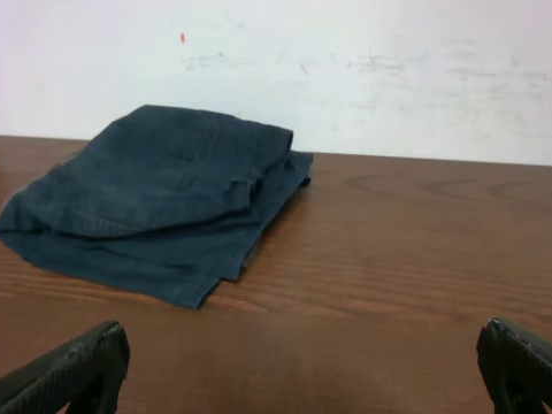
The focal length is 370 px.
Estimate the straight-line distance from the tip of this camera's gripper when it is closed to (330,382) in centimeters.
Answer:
19.4

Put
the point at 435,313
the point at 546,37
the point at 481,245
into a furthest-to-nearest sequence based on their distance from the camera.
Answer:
the point at 546,37 > the point at 481,245 > the point at 435,313

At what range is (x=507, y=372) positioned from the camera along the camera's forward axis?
0.08m

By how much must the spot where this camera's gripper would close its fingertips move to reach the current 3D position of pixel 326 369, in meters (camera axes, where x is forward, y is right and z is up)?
(0.178, 0.031, -0.086)

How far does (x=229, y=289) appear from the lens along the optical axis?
346 mm

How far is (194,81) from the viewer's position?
1.886ft

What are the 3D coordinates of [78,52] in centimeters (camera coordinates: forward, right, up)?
(57.3, -29.0, 22.9)

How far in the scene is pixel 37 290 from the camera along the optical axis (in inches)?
13.61

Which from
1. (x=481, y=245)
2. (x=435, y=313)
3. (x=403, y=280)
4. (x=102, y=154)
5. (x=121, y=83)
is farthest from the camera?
(x=121, y=83)

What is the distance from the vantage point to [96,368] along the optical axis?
84 millimetres

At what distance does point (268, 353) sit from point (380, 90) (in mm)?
423

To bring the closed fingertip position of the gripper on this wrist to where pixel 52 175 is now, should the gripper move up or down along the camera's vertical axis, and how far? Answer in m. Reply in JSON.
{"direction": "up", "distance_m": 0.066}

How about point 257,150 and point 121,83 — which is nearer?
point 257,150

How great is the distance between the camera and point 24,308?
327 mm

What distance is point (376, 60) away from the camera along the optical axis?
1.739ft

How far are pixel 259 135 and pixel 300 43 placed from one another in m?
0.16

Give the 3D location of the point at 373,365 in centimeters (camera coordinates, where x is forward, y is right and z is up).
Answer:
(27.4, 7.3, -11.9)

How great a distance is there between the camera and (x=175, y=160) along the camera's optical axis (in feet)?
1.51

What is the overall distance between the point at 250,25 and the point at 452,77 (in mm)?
302

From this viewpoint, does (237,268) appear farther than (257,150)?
No

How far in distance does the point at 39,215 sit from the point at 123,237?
7.6 centimetres

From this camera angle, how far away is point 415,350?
28.6 cm

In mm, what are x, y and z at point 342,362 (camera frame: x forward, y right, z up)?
(277, 50, -117)

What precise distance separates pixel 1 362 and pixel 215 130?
32.0cm

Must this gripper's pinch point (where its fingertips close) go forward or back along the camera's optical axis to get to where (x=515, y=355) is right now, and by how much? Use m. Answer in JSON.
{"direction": "back", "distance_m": 0.019}

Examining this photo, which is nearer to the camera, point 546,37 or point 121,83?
point 546,37

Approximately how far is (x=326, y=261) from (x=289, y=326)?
90mm
